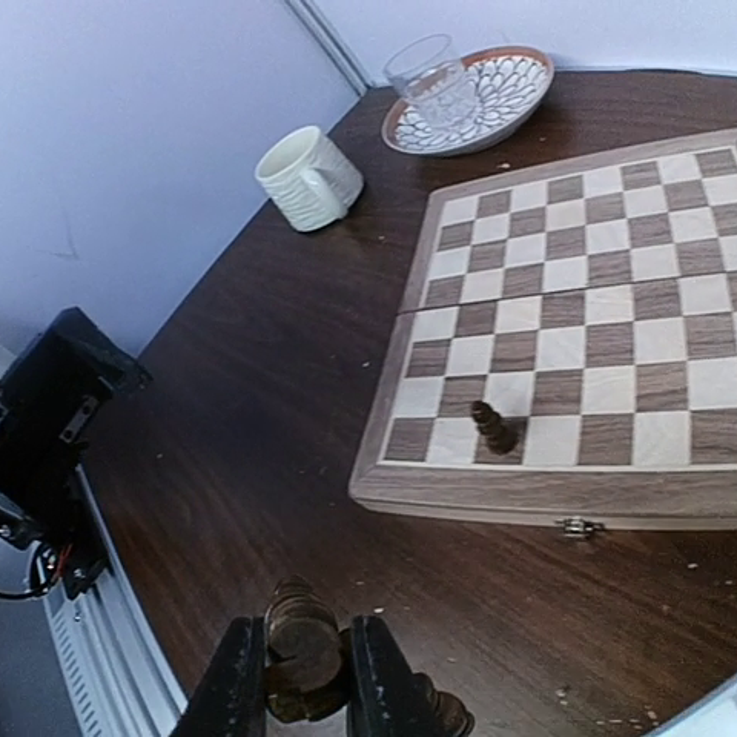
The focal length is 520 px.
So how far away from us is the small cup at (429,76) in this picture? 45.8 cm.
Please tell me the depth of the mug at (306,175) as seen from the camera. 50.9 cm.
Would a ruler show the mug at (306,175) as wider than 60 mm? Yes.
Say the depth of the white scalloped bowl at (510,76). 49.5 cm.
